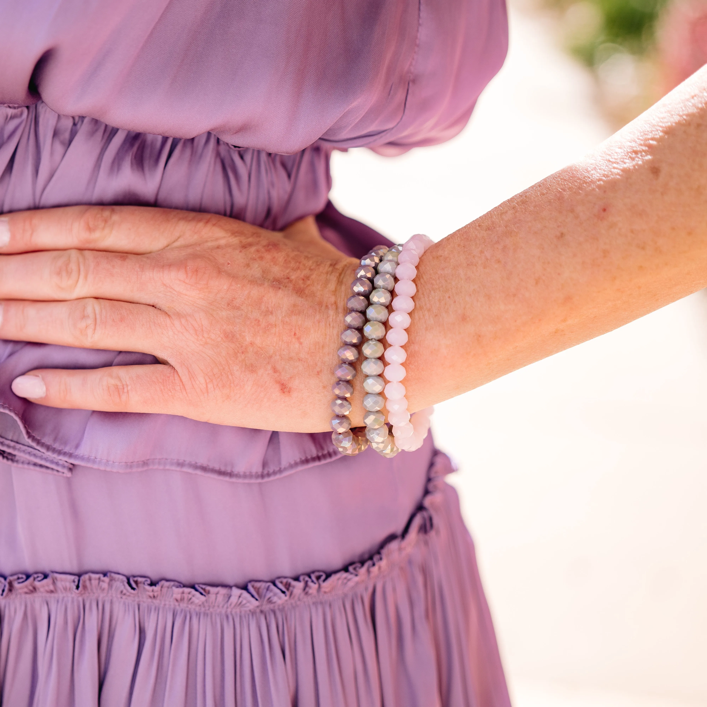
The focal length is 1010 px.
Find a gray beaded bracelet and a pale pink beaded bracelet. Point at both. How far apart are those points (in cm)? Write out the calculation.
Gray beaded bracelet: pixel (376, 353), depth ~ 32.0 cm
Pale pink beaded bracelet: pixel (396, 352), depth ~ 31.8 cm
Offset across the image ~ 0.6 cm
Depth offset = 32.0 - 31.8 = 0.2 cm
Straight-line distance = sqrt(offset across the image**2 + depth offset**2) = sqrt(0.6**2 + 0.2**2) = 0.6 cm
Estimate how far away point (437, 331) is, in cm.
31.7
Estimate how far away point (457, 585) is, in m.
0.41
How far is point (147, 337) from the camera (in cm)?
33.4
